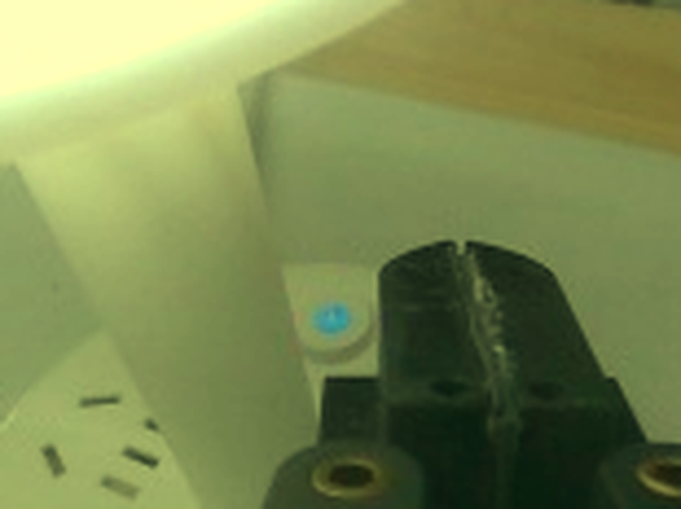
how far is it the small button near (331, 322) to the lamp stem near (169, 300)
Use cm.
7.9 cm
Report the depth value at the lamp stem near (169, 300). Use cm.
10.3 cm
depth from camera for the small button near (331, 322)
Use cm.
18.0 cm
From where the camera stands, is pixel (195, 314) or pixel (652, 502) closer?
pixel (652, 502)
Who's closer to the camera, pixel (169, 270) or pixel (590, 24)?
pixel (169, 270)
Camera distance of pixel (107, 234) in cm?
9.5 cm
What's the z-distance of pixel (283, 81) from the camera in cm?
29.3 cm
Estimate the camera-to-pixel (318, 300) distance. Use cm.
18.5 cm
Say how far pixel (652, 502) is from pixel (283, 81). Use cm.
24.0 cm
